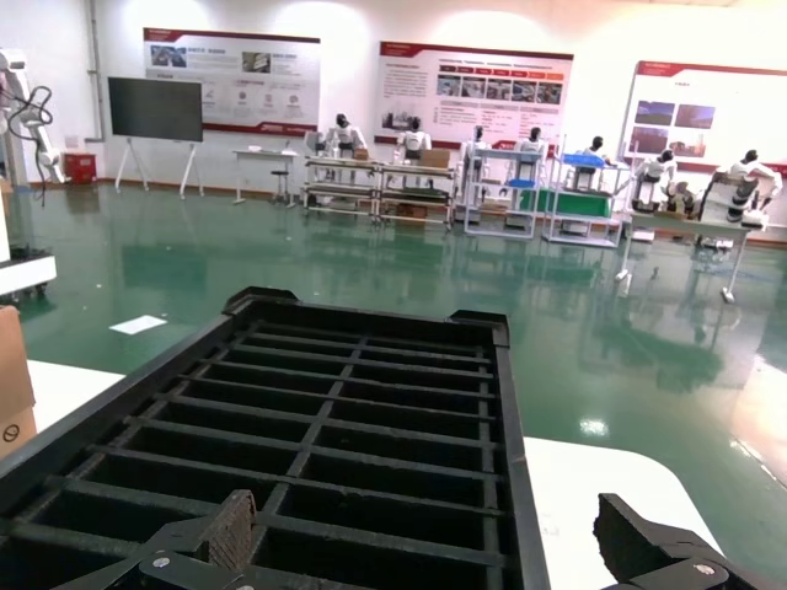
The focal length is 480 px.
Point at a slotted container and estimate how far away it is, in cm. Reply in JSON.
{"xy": [344, 406], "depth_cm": 43.0}
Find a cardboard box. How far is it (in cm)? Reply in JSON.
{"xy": [14, 382], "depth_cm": 49.6}
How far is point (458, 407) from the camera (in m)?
0.451
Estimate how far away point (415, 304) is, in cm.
336.0
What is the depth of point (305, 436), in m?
0.375
